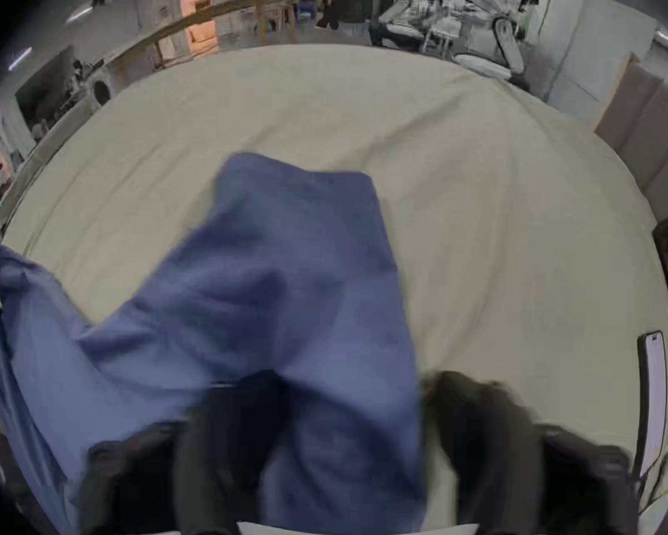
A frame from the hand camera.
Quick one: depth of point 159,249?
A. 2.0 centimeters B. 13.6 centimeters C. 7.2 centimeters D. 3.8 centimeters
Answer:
B. 13.6 centimeters
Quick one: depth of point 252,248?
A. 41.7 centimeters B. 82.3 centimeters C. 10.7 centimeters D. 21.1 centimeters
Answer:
C. 10.7 centimeters
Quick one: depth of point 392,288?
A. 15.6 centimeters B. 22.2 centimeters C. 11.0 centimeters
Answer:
C. 11.0 centimeters
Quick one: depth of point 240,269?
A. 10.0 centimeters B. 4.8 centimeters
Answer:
A. 10.0 centimeters
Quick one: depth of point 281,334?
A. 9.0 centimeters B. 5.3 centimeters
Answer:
A. 9.0 centimeters
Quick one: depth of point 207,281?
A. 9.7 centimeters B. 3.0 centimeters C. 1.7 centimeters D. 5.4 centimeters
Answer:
A. 9.7 centimeters
